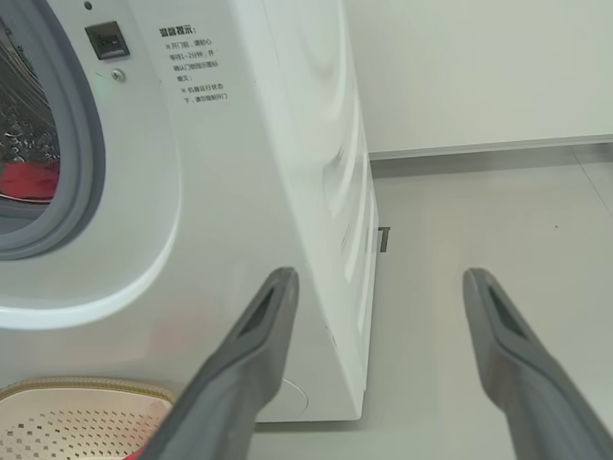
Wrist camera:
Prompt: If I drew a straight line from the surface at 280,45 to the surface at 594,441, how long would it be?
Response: The distance from the surface at 280,45 to the surface at 594,441 is 13.0 inches.

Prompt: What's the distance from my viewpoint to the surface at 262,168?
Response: From where the picture was taken, the surface at 262,168 is about 12.3 inches away.

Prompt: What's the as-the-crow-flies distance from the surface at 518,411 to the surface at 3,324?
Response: The distance separating the surface at 518,411 and the surface at 3,324 is roughly 20.9 inches.

